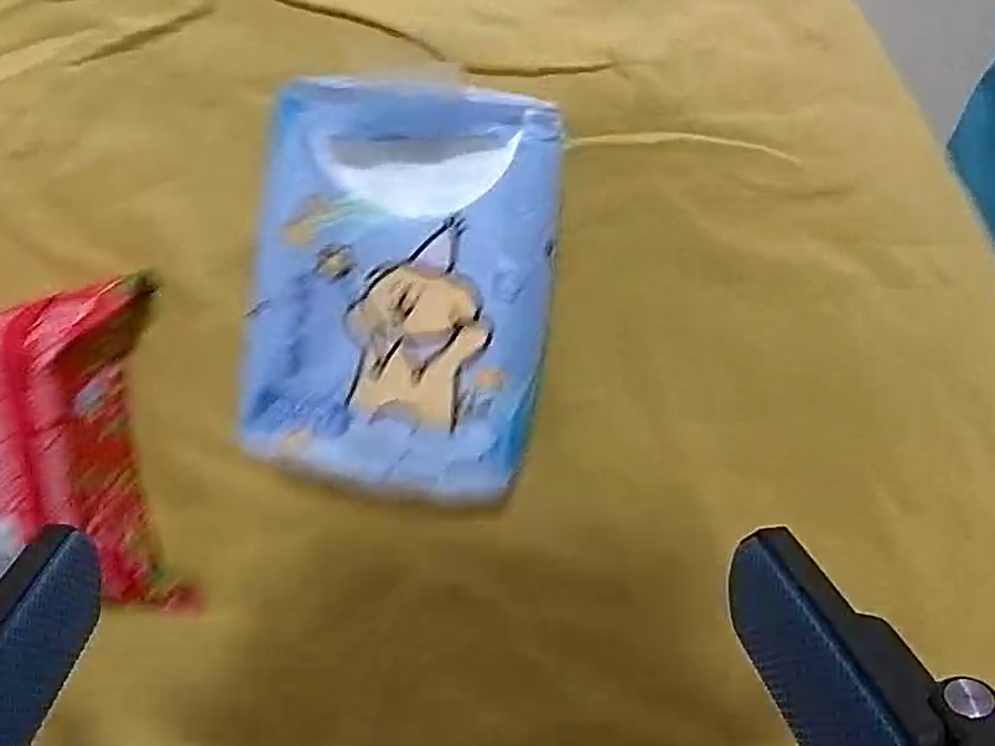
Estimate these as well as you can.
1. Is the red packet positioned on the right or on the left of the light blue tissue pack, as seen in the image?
Left.
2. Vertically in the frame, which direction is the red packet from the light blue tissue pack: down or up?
Down.
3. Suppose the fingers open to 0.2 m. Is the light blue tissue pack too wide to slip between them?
No.
